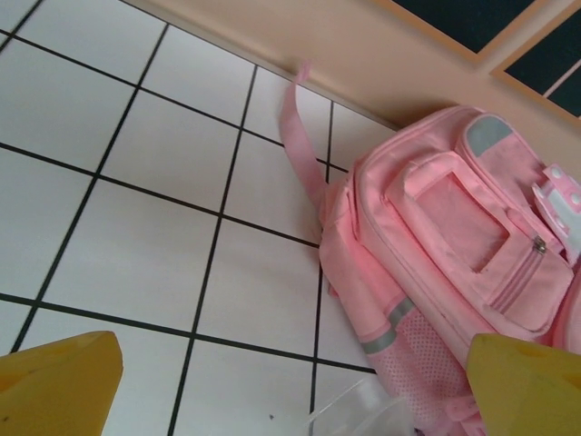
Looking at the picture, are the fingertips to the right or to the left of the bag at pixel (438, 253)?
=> left
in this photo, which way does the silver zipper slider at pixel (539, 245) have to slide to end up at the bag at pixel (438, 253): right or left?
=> left
